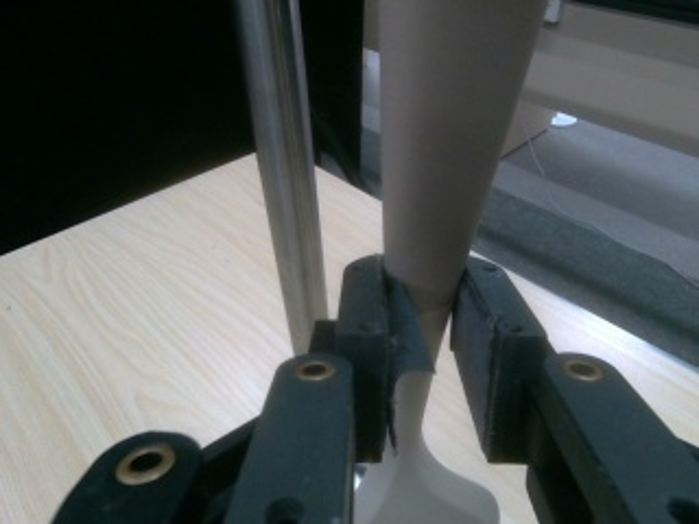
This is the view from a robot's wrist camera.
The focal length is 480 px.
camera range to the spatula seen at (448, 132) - 6.7 centimeters
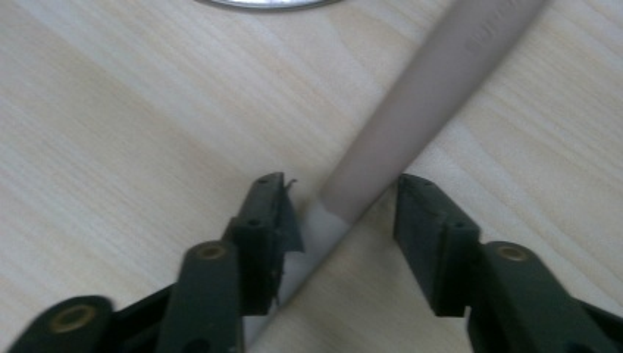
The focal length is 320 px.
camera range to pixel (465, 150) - 11.6 centimeters
